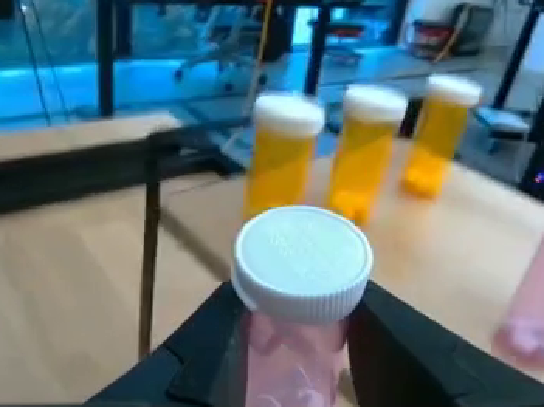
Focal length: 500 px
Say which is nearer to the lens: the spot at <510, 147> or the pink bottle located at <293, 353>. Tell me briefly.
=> The pink bottle located at <293, 353> is closer.
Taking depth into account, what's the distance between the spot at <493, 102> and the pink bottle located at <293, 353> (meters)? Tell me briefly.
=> Roughly 3.980 meters in a straight line.
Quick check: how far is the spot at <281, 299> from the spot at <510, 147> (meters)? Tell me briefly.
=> It comes to 3.563 meters.
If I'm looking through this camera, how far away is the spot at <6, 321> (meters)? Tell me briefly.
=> 0.342 meters from the camera.
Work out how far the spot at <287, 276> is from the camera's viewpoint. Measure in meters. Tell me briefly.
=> Its depth is about 0.086 meters.
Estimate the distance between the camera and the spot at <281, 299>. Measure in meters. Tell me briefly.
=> The depth is 0.083 meters.
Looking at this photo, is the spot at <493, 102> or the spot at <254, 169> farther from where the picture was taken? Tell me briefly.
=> Probably the spot at <493, 102>.
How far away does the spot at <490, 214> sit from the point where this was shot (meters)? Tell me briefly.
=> I'd estimate 0.275 meters.
